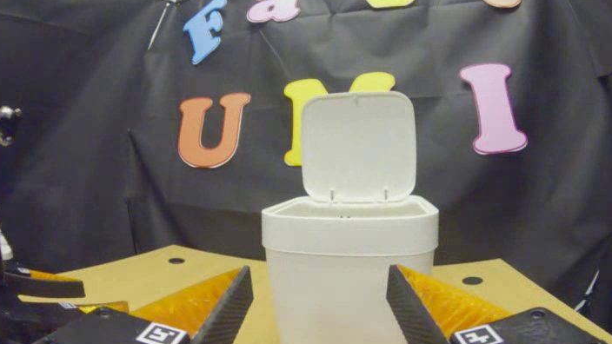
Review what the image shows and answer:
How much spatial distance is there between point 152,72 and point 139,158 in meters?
0.45

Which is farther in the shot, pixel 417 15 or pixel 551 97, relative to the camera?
pixel 417 15

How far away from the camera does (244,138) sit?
0.90 meters

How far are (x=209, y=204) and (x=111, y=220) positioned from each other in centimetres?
46.7

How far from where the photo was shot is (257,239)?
2.874ft

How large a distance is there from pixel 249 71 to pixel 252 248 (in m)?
0.69

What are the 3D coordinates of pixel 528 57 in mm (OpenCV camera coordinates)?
(648, -367, 549)

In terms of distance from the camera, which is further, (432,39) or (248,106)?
(248,106)

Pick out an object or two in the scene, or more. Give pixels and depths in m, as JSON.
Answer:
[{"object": "bin", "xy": [345, 294], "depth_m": 0.273}]

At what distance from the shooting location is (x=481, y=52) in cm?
62.3

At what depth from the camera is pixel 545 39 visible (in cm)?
50.9

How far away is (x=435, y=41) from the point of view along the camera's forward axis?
691 mm

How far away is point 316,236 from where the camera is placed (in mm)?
273

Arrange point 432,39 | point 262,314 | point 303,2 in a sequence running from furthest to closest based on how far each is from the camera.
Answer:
point 303,2, point 432,39, point 262,314

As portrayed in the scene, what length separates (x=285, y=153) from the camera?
860 mm

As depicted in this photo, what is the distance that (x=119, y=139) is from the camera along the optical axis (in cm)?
97.4

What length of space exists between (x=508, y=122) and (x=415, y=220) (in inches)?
23.18

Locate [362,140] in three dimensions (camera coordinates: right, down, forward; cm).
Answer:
(8.9, -5.7, 43.2)
